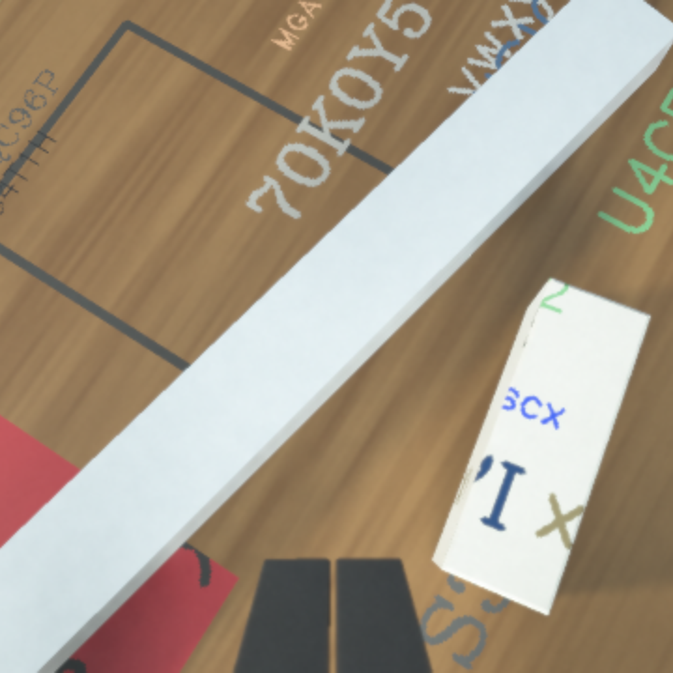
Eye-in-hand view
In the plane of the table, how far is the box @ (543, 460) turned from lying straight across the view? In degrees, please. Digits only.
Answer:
67
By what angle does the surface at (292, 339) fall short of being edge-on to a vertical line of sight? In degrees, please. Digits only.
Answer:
90
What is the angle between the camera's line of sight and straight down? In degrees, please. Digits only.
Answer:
13
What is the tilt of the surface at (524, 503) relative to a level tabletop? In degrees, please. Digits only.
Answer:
0
